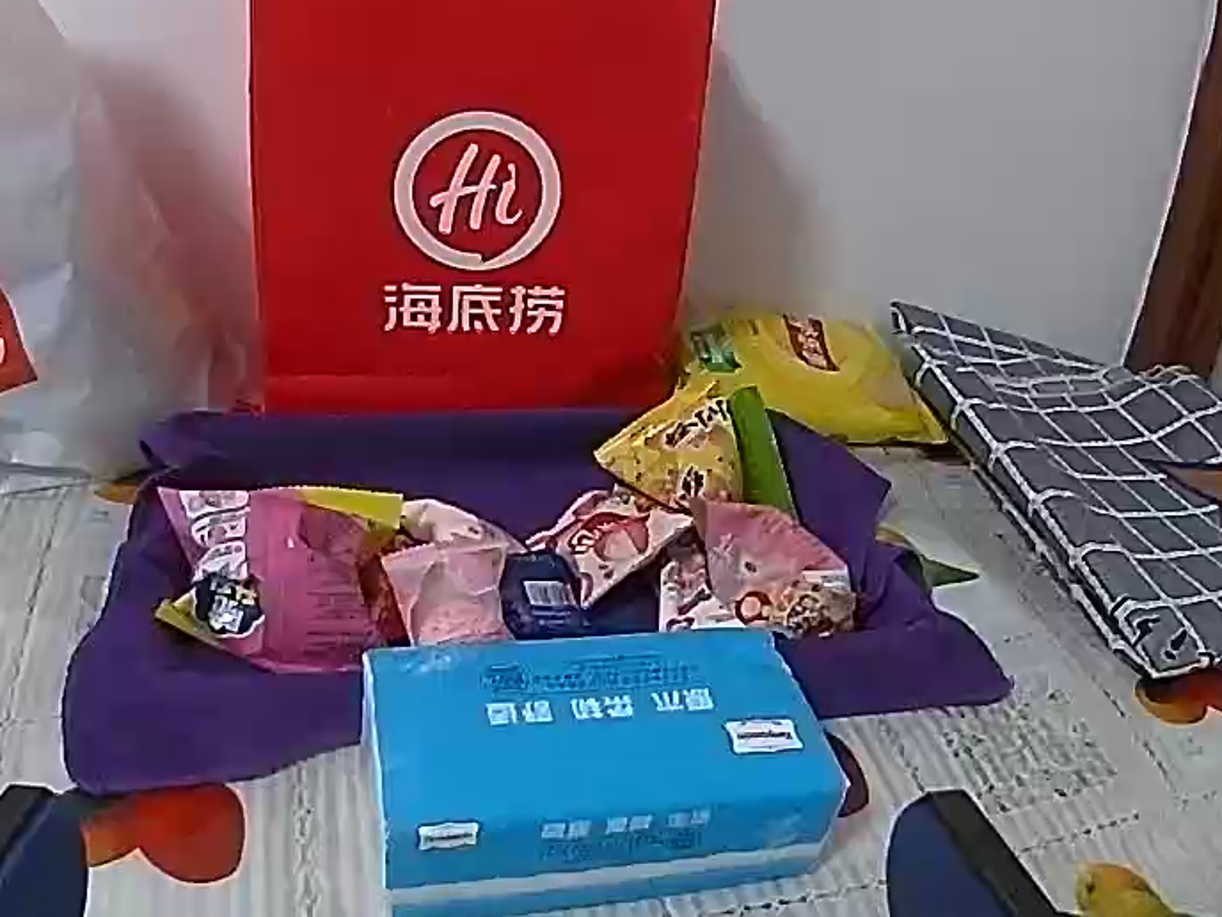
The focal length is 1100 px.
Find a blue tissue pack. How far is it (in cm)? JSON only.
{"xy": [597, 772], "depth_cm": 34.0}
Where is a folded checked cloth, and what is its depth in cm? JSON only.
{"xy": [1148, 496], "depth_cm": 58.5}
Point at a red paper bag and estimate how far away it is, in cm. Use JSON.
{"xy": [482, 176], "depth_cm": 53.3}
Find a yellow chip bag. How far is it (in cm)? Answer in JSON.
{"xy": [801, 363], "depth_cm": 65.0}
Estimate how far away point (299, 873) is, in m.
0.367
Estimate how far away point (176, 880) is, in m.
0.359
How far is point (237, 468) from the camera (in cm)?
55.0
